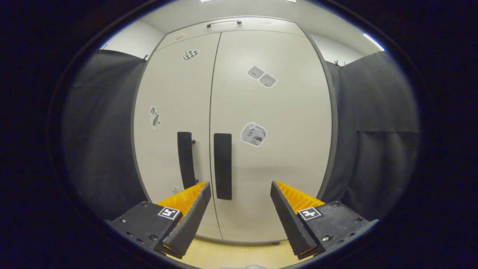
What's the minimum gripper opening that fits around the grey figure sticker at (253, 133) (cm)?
I'd estimate 5 cm.
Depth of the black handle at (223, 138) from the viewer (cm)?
The depth is 20 cm.
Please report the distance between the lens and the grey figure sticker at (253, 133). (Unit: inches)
Somewhere near 9 in.
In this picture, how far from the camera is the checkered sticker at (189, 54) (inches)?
Maybe 9 in.
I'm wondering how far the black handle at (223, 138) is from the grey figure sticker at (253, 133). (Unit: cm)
Straight line: 6 cm.
